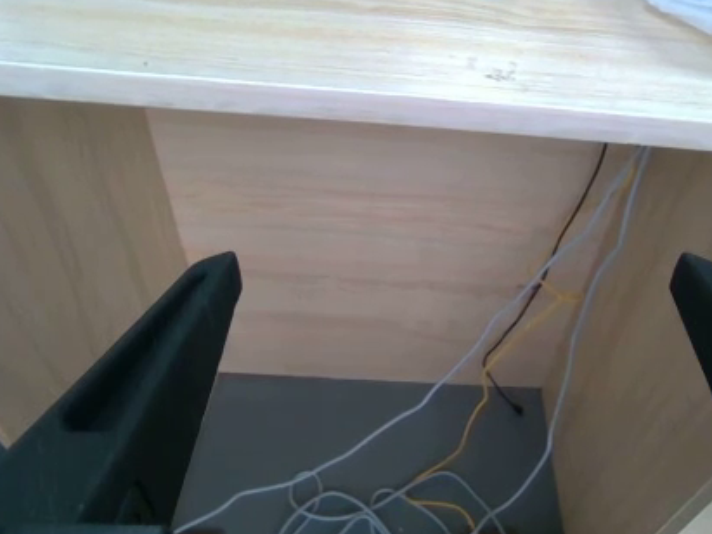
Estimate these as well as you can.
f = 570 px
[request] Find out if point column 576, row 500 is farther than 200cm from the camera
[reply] No.
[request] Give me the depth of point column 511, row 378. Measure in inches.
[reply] 48.1in.
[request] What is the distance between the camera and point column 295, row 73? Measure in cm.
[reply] 32.5cm.
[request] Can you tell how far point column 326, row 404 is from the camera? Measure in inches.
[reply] 48.1in.
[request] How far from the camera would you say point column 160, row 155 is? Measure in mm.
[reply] 914mm.
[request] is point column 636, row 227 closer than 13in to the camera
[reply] No.
